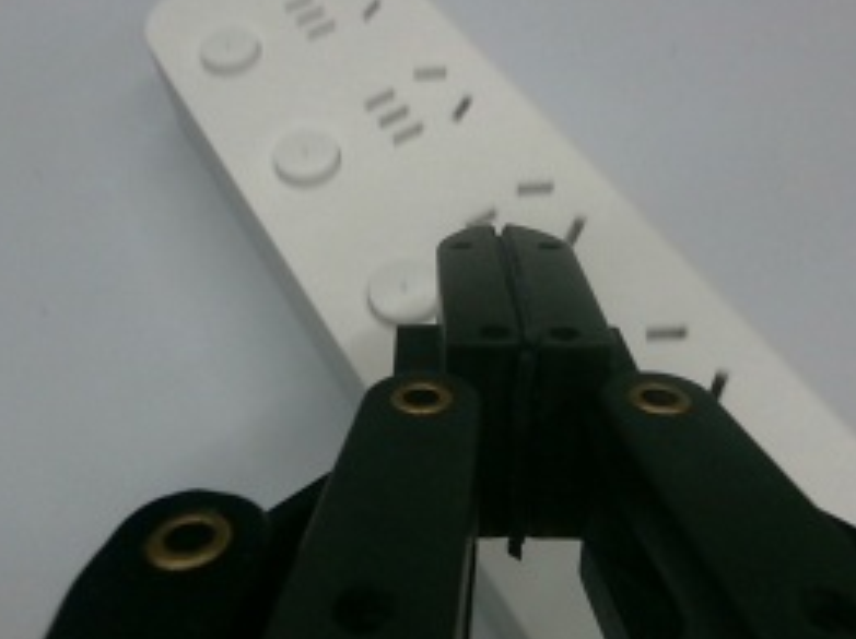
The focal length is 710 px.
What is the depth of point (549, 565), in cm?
10.2
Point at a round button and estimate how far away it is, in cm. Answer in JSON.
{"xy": [306, 158], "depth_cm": 15.5}
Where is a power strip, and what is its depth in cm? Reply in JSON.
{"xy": [375, 139], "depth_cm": 16.0}
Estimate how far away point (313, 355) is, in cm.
16.9
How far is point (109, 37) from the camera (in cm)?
22.5
